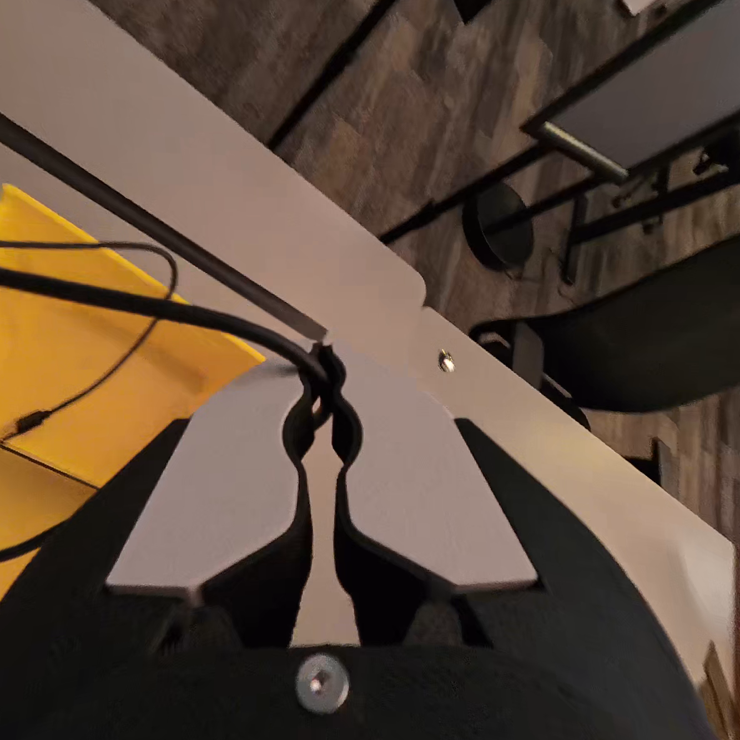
Judging by eye, the spot at (541, 55) is 249 cm from the camera.
The spot at (535, 170) appears at a camera distance of 228 cm.
The camera is separated from the spot at (131, 51) by 43 cm.
Measured from the camera, the spot at (634, 227) is 288 cm away.
The camera sees the spot at (384, 336) at a depth of 59 cm.
The depth of the spot at (386, 122) is 169 cm.
The distance separating the spot at (541, 55) and the spot at (308, 160) is roughly 181 cm.
